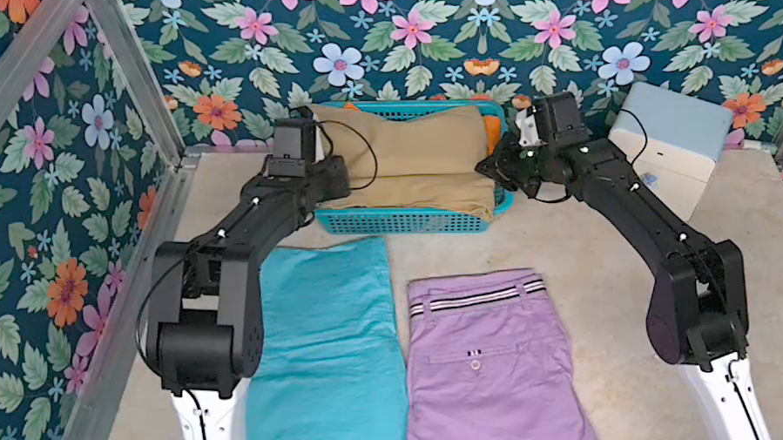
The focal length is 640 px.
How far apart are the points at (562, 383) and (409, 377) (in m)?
0.22
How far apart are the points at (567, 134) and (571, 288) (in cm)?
28.4
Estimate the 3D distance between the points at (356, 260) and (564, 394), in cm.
38.4
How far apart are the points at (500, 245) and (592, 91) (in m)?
0.34
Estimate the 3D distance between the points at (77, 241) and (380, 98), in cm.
54.6
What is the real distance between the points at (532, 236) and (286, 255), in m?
0.42
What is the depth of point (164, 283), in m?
0.59
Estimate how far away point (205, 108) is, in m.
1.19
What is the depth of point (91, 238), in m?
1.02
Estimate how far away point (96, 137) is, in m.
1.03
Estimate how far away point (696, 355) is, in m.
0.69
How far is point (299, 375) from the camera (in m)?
0.92
